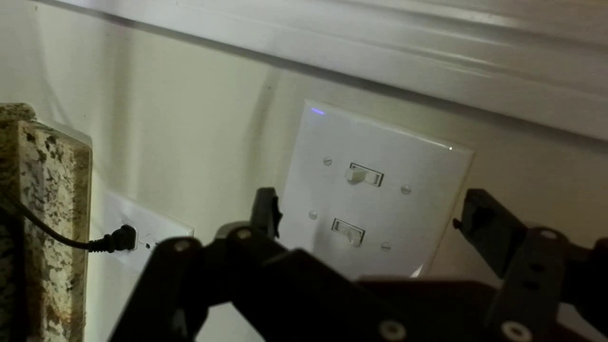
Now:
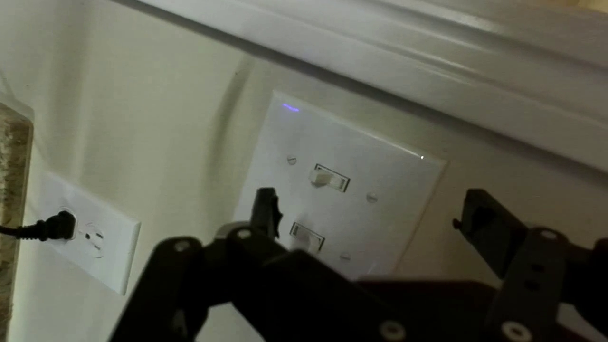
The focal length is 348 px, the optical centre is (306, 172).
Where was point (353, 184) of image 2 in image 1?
[387, 178]
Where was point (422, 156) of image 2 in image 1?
[450, 148]
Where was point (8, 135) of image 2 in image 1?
[72, 161]
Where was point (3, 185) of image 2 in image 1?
[71, 206]
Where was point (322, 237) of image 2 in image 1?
[362, 230]
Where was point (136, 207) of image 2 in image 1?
[188, 216]
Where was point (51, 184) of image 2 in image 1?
[111, 201]
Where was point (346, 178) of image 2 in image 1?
[380, 174]
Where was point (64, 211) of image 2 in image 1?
[126, 224]
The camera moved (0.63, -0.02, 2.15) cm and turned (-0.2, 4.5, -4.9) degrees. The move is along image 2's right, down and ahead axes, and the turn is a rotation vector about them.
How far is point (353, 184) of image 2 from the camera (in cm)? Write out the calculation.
In image 1: (387, 178)
Lens distortion: small
Corrected for the turn = (387, 178) rotated by (0.2, -4.5, 4.9) degrees = (358, 182)
Shift in x = 358 - 353 = 5 px, too small to triangulate
Depth: about 22.9 cm
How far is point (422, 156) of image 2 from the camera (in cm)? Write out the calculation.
In image 1: (450, 148)
Lens distortion: small
Corrected for the turn = (450, 148) rotated by (0.2, -4.5, 4.9) degrees = (420, 158)
Shift in x = 420 - 422 = -2 px, too small to triangulate
Depth: about 21.1 cm
